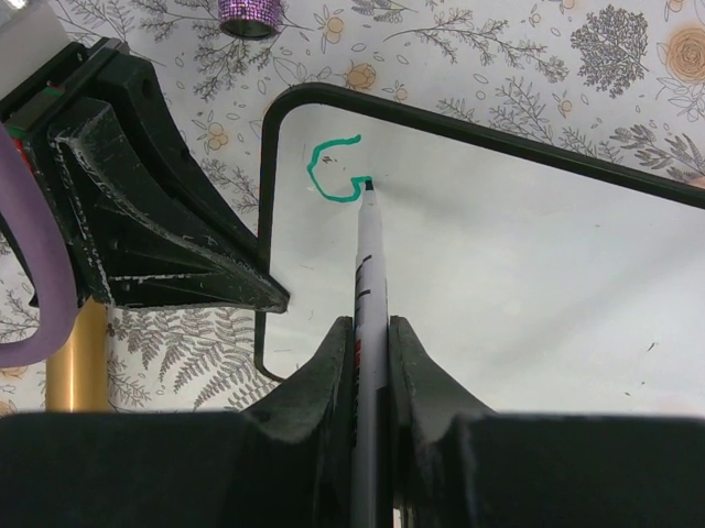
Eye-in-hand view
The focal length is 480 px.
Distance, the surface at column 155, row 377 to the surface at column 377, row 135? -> 25.3 cm
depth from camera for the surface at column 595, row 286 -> 19.5 cm
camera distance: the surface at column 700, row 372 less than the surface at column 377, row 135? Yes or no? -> no
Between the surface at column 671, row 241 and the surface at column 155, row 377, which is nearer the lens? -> the surface at column 671, row 241
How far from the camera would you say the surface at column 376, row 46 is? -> 32.5 cm
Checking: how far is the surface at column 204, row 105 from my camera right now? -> 32.4 cm
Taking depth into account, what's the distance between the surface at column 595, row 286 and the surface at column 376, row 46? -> 22.2 cm
